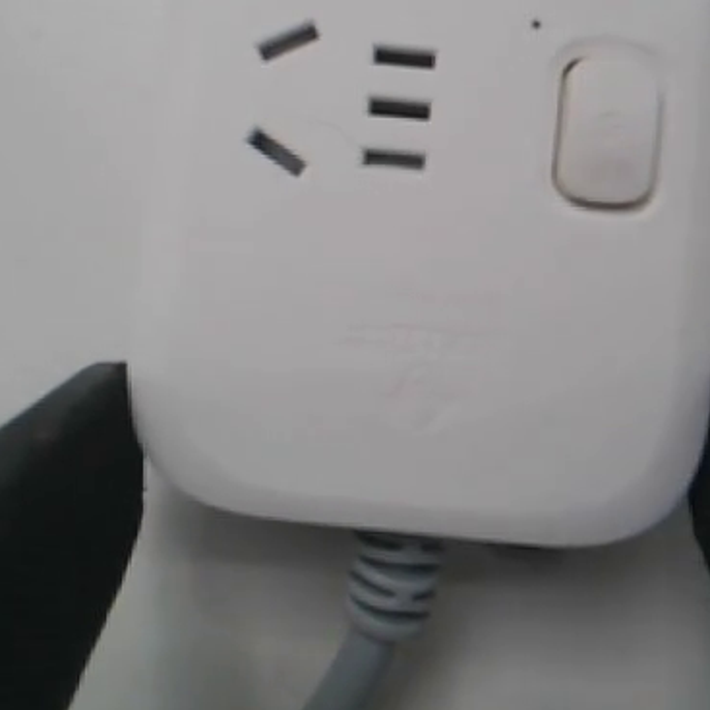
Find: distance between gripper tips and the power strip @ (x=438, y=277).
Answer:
2.6 centimeters
